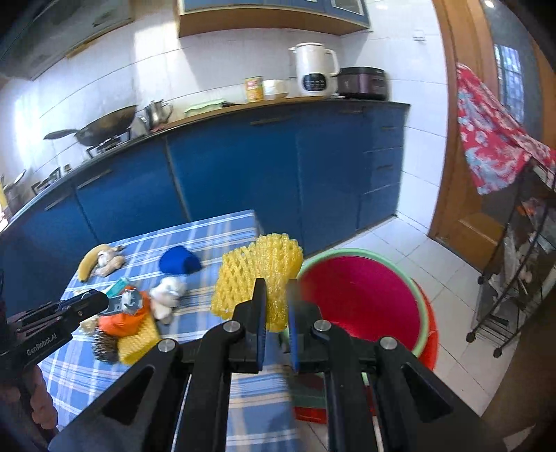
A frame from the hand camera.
Query: Is point (205,101) less than 20in out from the lens? Yes or no?
Result: no
Query: In this picture, how far from the camera is point (417,198) in inches? Number only.
Result: 44.9
Query: How far apart, point to point, are point (240,102) and point (107,134) in inches? Number only.
Result: 29.4
Query: point (240,102) further from lens than point (236,348)
Yes or no?
Result: yes
Query: What is the true 3D distance from point (205,101) to point (417,198) in inches? Number only.
Result: 55.1
Query: I need to know: is point (107,134) nearer the camera than point (456,232) is? Yes or no?
Result: yes
